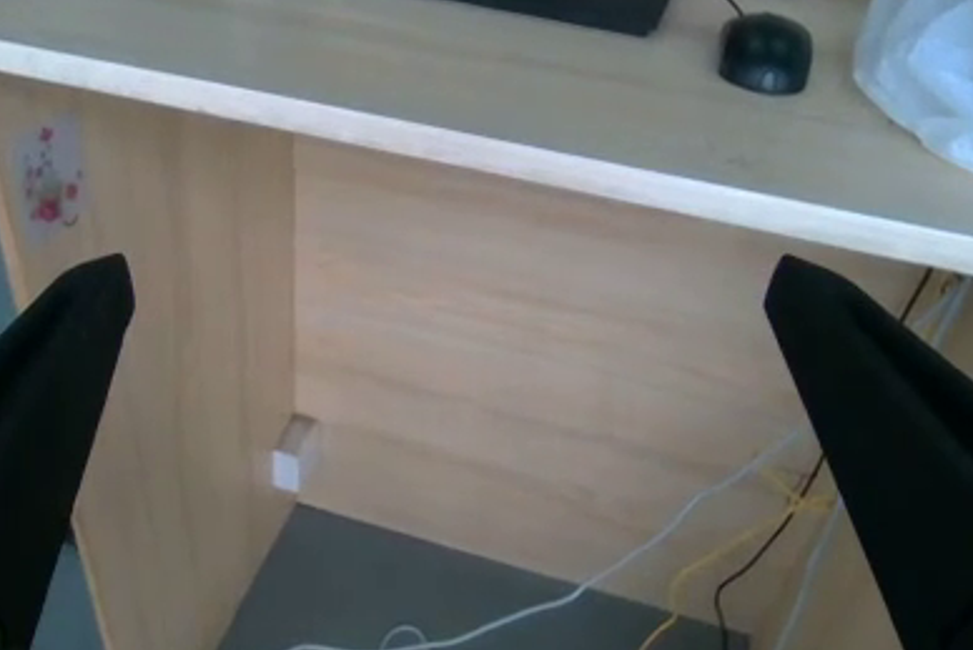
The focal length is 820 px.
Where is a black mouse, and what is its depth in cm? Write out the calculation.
Position in the image: (766, 46)
Edges: (724, 50), (811, 57)
Size in the image = √((811 − 724)² + (57 − 50)²) = 87 px
Actual size ≈ 4.9 cm
Depth = focal length × actual size ÷ size in the image = 820 × 4.9 ÷ 87 = 46.2 cm
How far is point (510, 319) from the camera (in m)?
0.994
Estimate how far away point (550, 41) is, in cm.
51.0
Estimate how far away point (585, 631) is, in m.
1.158
